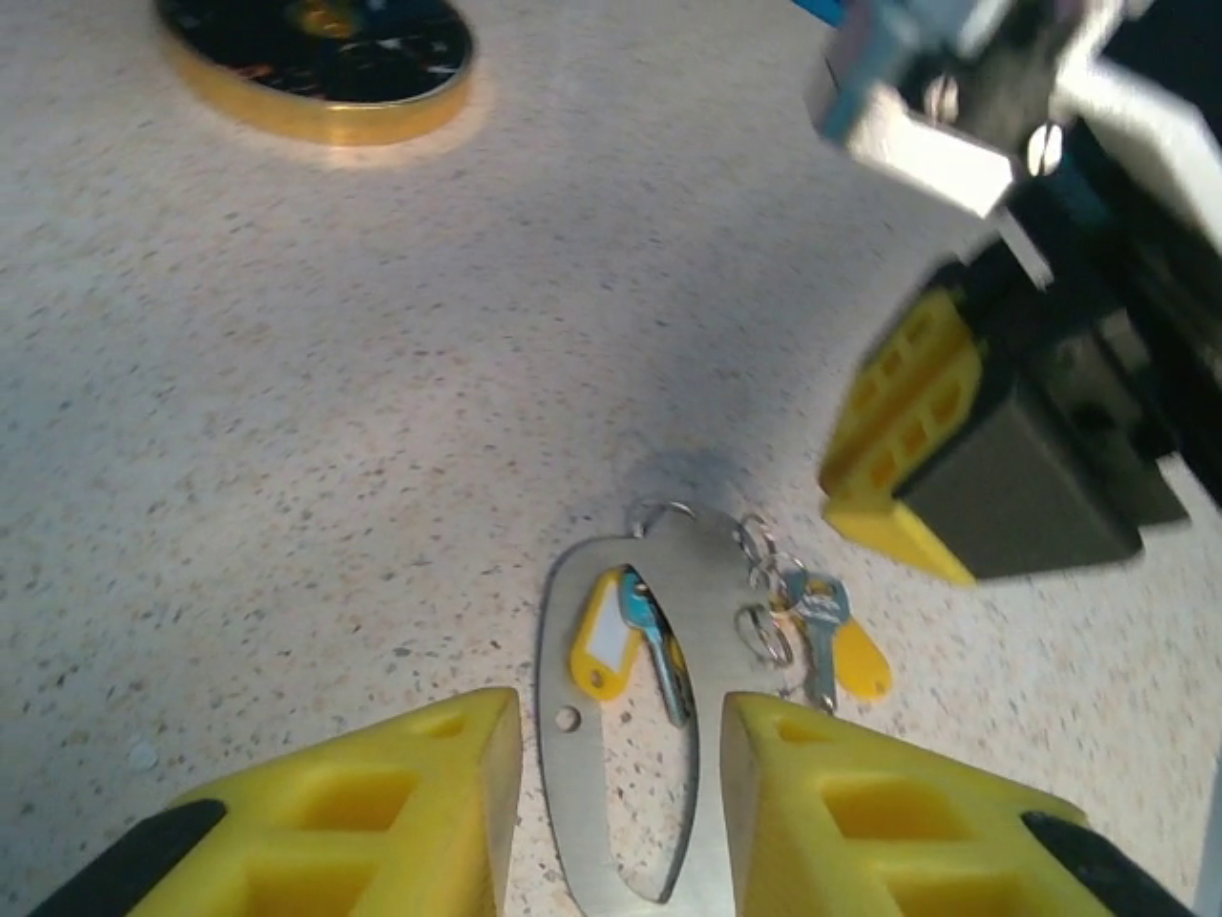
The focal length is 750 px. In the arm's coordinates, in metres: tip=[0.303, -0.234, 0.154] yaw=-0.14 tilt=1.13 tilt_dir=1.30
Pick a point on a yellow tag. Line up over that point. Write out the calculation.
Yellow tag: pixel (600, 658)
Spot straight below the gripper: (482, 879)
Offset right in the picture ≈ 0.029 m
Offset up in the picture ≈ 0.064 m
Picture right, in the arm's axes = (cos(yaw), sin(yaw)) = (cos(-0.14), sin(-0.14)) = (0.990, -0.140)
Picture up, in the arm's axes = (-sin(yaw), cos(yaw)) = (0.140, 0.990)
Move = offset right × picture right + offset up × picture up = 0.029 × (0.990, -0.140) + 0.064 × (0.140, 0.990) = (0.038, 0.059) m
New position = tip + move = (0.303, -0.234) + (0.038, 0.059) = (0.341, -0.175) m
Length of the move = √(0.038² + 0.059²) = 0.070 m
Lined up before the move (within 0.02 m)? 0.070 ≥ 0.02, so no
